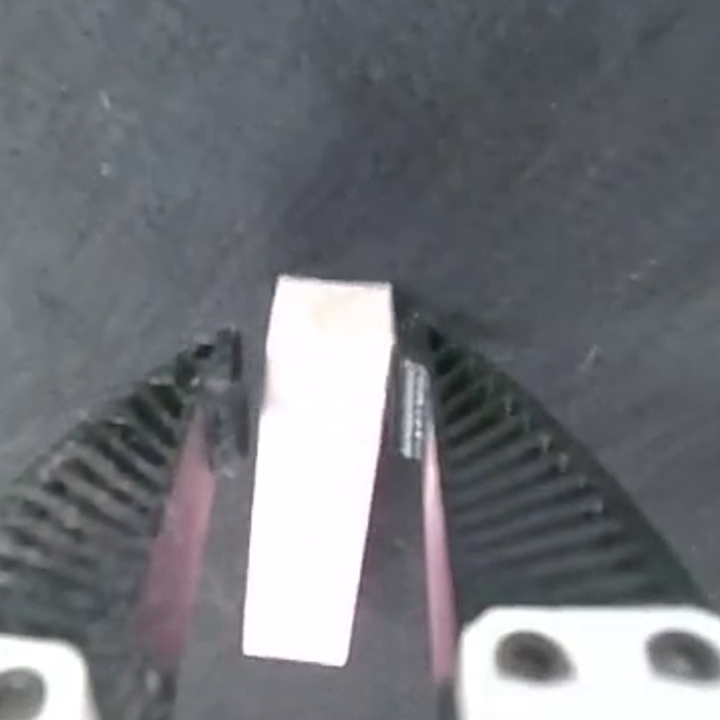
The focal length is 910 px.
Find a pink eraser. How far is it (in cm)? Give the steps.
Location: (328, 328)
Edges: (257, 464), (375, 476)
Span in the image = sqrt((375 - 257)^2 + (476 - 464)^2) = 119 px
Actual span: about 1.6 cm
Depth = focal length * actual span / span in the image = 910 * 1.6 / 119 = 12.2 cm
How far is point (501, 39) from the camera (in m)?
0.108
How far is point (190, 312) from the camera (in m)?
0.128
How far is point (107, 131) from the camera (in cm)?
11.6
